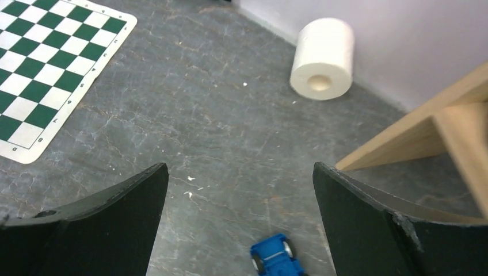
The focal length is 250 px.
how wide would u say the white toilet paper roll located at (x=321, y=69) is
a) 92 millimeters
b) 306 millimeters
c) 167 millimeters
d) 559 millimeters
a
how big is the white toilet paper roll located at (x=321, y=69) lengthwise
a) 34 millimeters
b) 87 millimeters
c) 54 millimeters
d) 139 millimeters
d
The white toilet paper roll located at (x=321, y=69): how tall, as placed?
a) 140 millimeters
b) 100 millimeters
b
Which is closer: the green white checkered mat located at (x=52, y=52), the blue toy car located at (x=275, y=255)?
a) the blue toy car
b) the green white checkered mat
a
